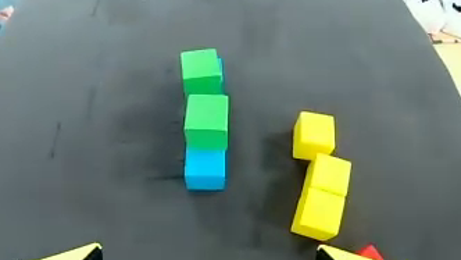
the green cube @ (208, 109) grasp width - 3 centimeters
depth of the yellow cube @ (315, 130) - 23 centimeters
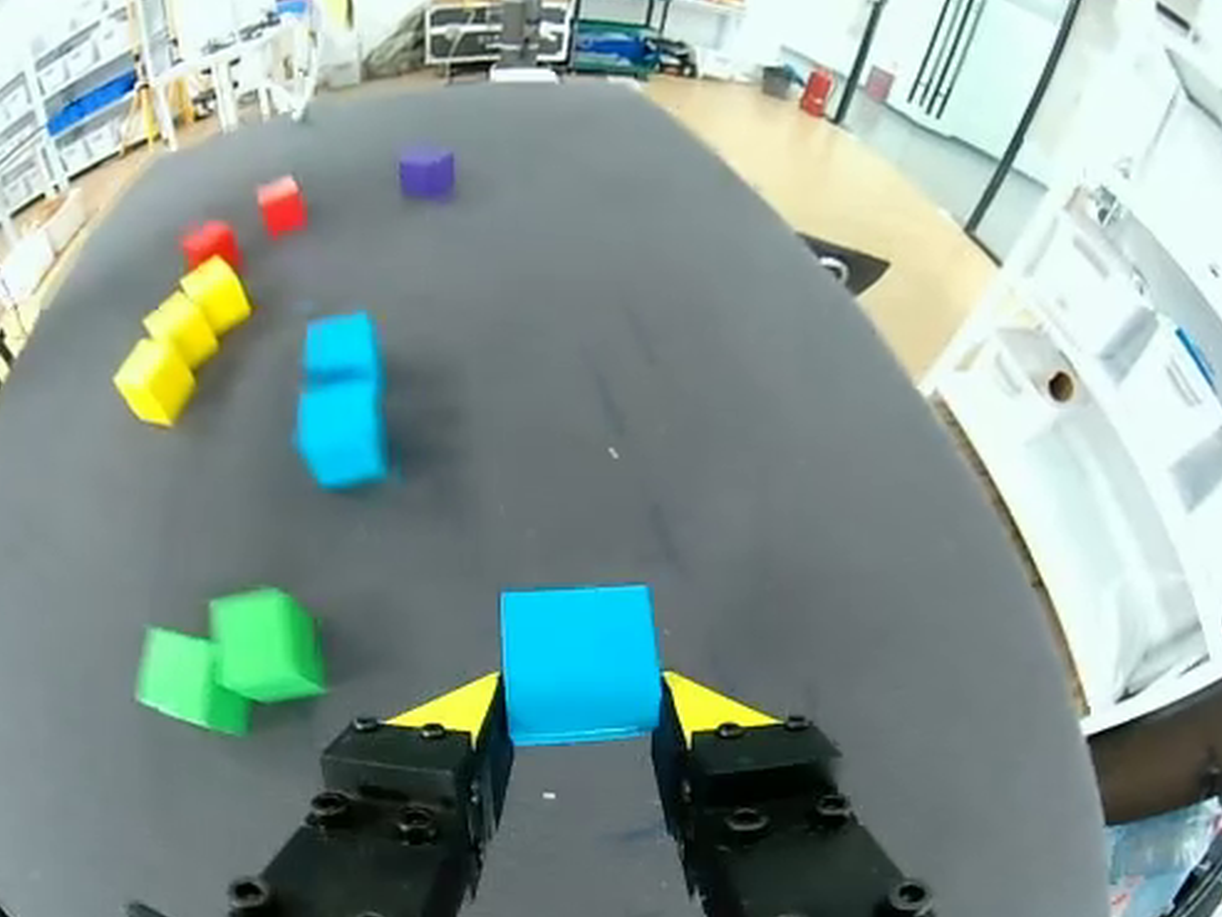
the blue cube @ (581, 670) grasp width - 3 centimeters
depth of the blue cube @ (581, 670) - 10 centimeters
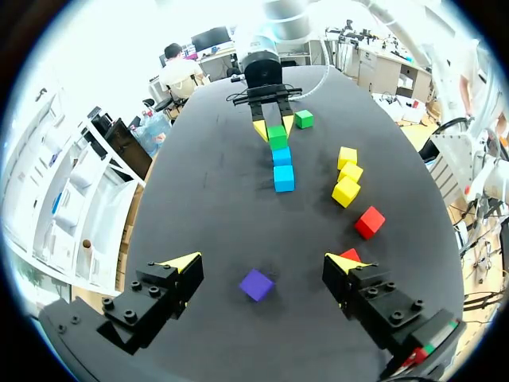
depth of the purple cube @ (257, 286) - 18 centimeters
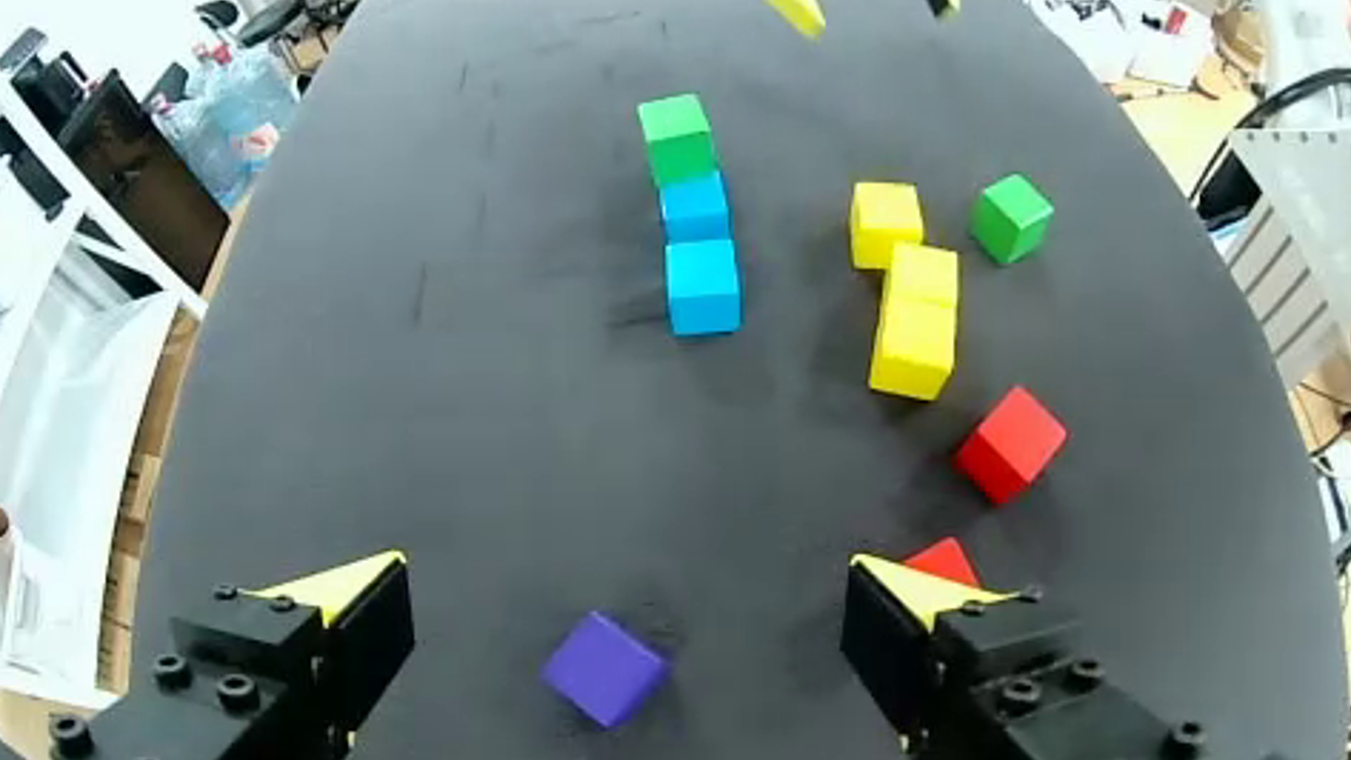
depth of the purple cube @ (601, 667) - 18 centimeters
